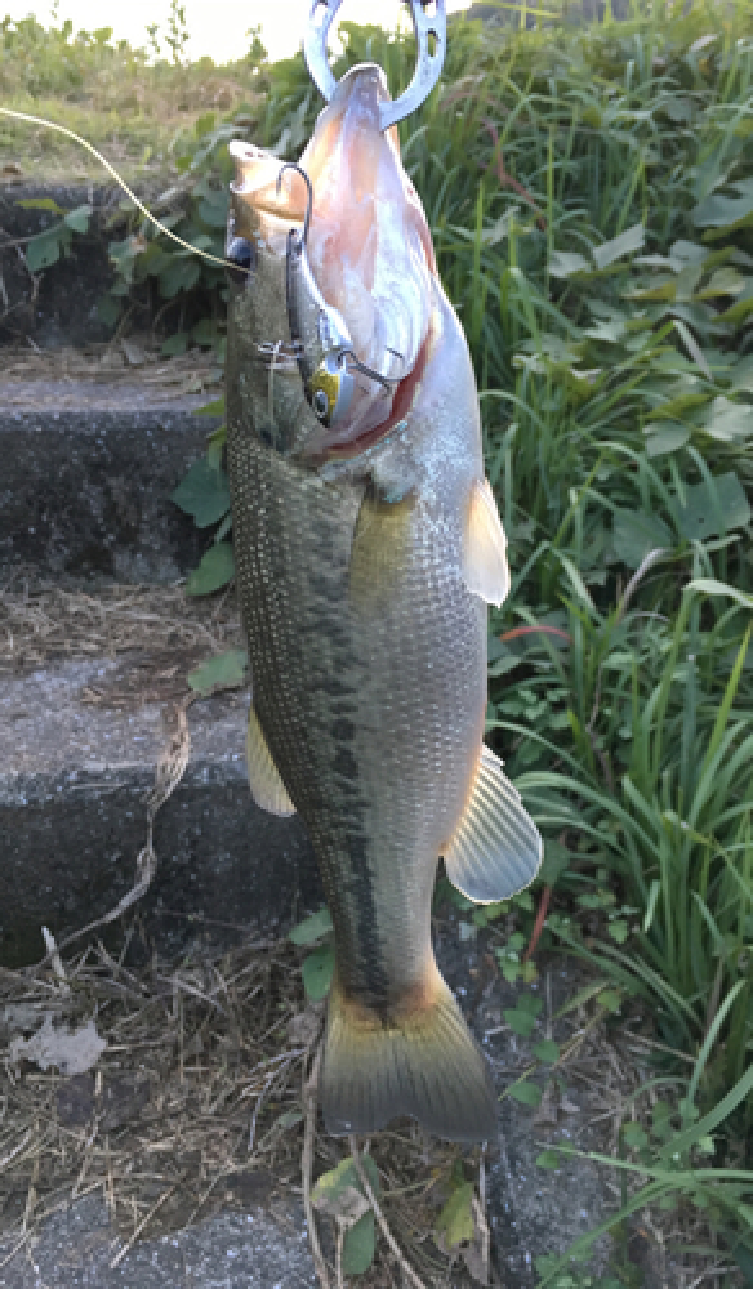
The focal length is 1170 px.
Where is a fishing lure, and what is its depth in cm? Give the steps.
Position in the image: (321, 331)
Edge pixels: (282, 168), (341, 421)
Apparent size = √((341 - 282)² + (421 - 168)²) = 260 px
Actual size ≈ 9.3 cm
Distance = focal length · actual size / apparent size = 1170 · 9.3 / 260 = 41.9 cm
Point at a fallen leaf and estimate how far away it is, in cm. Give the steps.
Position in the image: (60, 1047)
Edge pixels: (11, 1050), (107, 1045)
Apparent size = √((107 - 11)² + (1050 - 1045)²) = 96 px
Actual size ≈ 5.5 cm
Distance = focal length · actual size / apparent size = 1170 · 5.5 / 96 = 67.0 cm
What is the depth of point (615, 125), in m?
0.940
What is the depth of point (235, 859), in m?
0.716
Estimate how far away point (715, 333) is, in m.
0.818
